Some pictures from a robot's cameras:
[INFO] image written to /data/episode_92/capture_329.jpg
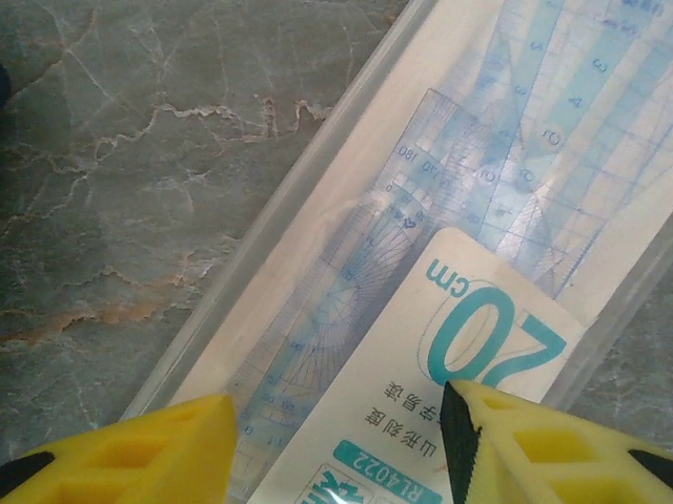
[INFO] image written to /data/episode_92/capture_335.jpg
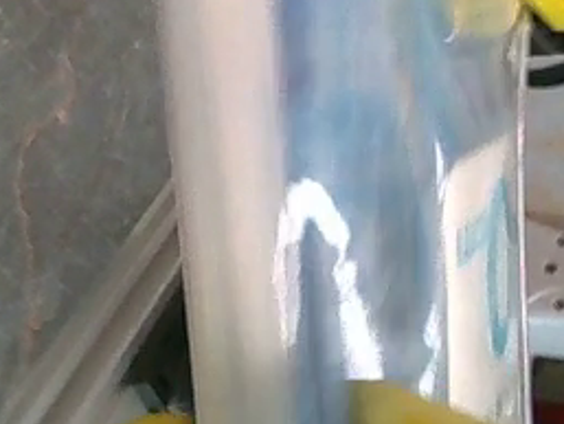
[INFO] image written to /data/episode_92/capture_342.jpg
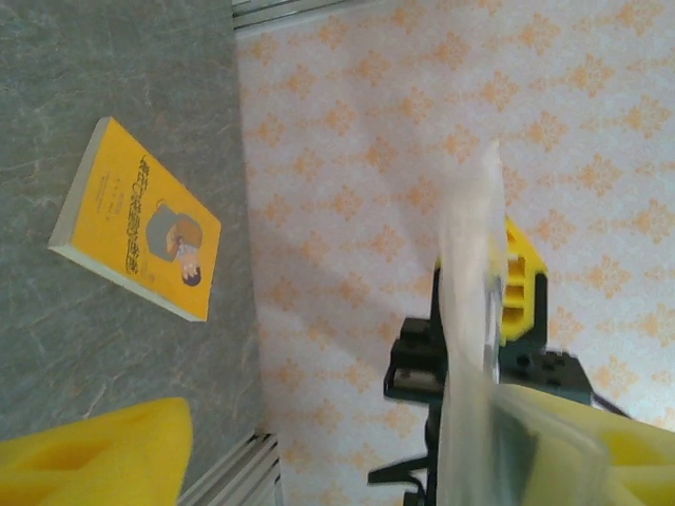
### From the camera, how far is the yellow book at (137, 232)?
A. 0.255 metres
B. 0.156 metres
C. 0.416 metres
C. 0.416 metres

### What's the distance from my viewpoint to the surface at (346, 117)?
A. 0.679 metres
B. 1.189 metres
A. 0.679 metres

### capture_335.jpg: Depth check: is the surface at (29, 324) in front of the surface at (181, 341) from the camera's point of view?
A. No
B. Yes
B. Yes

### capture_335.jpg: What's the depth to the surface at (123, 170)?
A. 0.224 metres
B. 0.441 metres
B. 0.441 metres

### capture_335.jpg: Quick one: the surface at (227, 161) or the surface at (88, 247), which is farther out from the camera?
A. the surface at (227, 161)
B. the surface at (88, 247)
B. the surface at (88, 247)

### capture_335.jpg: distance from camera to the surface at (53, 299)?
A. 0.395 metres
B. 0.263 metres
A. 0.395 metres

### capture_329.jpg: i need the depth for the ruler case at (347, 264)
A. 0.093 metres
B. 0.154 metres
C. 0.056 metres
A. 0.093 metres

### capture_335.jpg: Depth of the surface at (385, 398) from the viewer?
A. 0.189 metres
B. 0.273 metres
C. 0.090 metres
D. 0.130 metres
C. 0.090 metres

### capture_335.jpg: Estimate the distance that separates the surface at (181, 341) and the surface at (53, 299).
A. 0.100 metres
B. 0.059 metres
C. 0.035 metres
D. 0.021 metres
A. 0.100 metres

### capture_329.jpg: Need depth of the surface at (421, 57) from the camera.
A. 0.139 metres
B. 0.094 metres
B. 0.094 metres

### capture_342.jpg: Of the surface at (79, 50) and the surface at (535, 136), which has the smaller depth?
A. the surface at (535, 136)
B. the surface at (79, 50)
B. the surface at (79, 50)

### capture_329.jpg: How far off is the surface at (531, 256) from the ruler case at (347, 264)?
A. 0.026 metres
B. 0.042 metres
B. 0.042 metres

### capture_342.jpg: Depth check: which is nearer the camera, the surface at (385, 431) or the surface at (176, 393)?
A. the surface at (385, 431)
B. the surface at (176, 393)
B. the surface at (176, 393)

